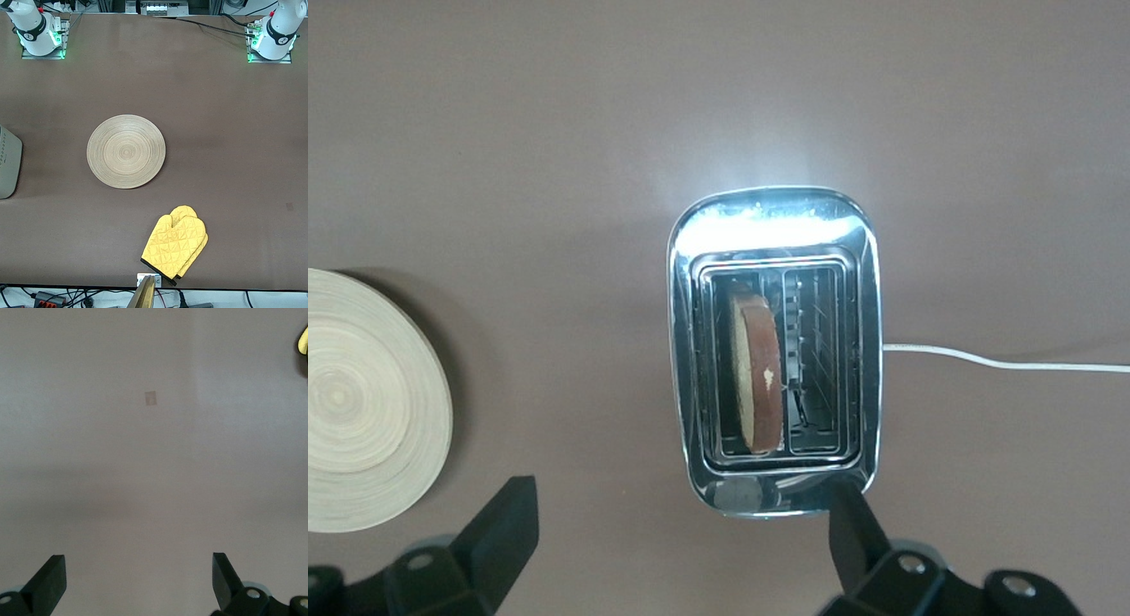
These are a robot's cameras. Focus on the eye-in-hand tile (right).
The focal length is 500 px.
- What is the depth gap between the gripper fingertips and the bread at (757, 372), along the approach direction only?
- 0.148 meters
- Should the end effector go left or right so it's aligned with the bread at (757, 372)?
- right
